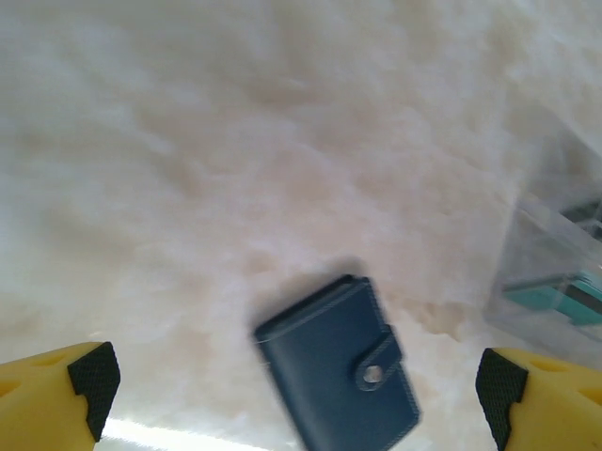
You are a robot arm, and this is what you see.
### Depth estimate for pixel (203,189), please. (in m)
0.195 m.

### Pixel (351,190) or pixel (529,347): which one is farther away from the camera?
Pixel (529,347).

### Which of pixel (273,290) and pixel (66,363) is the camera farther from?
Pixel (273,290).

### What distance separates pixel (440,244) from the camera (m)?
0.263 m.

